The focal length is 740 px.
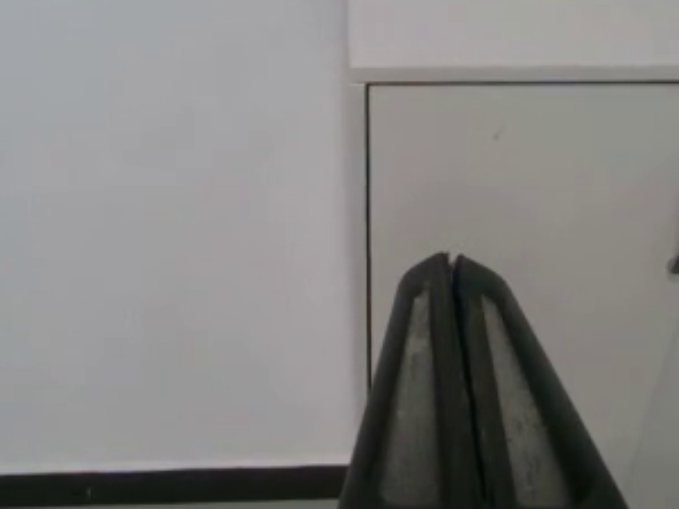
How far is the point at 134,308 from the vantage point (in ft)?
3.352

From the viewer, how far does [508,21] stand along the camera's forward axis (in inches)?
22.90

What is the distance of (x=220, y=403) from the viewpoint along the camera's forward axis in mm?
1120

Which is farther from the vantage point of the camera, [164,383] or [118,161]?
[164,383]

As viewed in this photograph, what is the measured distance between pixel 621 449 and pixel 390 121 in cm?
43.5

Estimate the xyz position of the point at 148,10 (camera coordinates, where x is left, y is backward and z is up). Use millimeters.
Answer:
(198, -806, 254)

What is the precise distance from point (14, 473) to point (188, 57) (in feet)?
2.510

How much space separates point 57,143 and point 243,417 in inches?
19.13

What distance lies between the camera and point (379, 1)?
63.5 centimetres

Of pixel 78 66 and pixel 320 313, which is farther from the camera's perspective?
pixel 320 313

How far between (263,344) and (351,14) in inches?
22.81

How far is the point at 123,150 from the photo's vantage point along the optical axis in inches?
35.20

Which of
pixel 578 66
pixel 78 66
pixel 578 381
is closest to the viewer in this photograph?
pixel 578 66

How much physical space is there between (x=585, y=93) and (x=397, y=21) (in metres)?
0.161

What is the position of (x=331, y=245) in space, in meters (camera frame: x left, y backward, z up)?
(0.009, -0.955, 0.011)

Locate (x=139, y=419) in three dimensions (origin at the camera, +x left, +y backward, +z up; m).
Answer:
(0.306, -1.137, -0.255)

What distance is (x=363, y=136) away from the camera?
1.650 ft

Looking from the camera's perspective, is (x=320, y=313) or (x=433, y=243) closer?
(x=433, y=243)

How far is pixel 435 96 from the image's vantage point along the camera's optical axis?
1.655ft

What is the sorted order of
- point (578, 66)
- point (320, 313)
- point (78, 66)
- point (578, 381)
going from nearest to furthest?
point (578, 66) < point (578, 381) < point (78, 66) < point (320, 313)

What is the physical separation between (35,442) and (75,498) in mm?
129

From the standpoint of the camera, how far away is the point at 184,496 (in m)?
1.216

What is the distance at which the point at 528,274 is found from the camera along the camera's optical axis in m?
0.589
